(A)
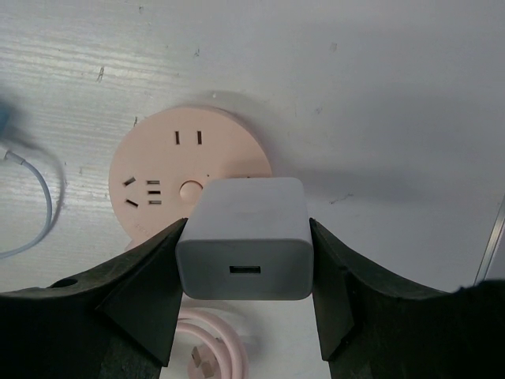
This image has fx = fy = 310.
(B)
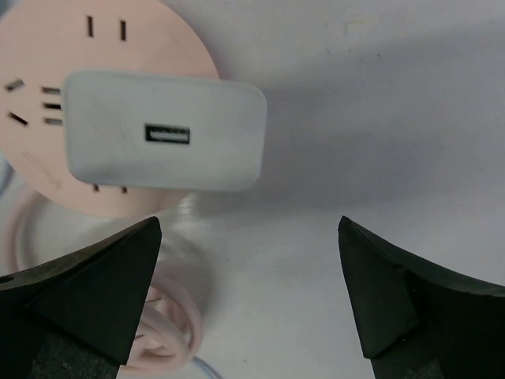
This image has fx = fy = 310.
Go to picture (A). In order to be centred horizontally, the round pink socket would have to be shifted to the right.
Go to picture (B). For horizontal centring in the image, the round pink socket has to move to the right.
